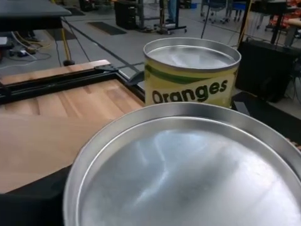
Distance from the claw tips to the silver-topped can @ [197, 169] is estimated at 1.1 in.
